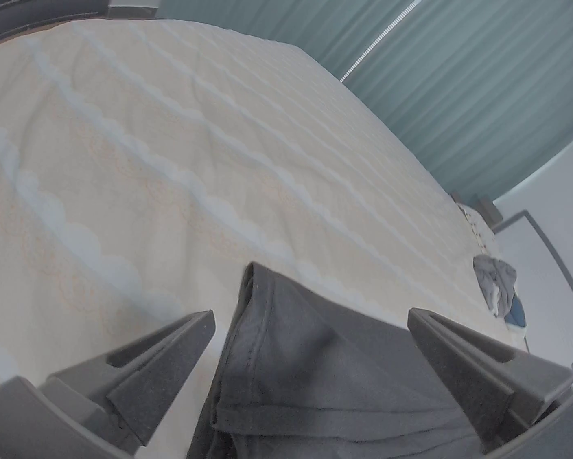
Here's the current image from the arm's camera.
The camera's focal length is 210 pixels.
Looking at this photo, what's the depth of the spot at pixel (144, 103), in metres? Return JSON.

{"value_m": 0.154}

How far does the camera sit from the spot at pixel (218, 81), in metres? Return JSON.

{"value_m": 0.244}

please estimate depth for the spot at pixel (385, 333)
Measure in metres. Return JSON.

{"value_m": 0.179}

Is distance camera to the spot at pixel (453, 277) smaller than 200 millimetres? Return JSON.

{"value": false}

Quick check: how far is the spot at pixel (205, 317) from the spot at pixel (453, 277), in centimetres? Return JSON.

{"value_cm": 52.0}

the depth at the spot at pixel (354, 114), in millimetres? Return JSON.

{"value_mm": 640}

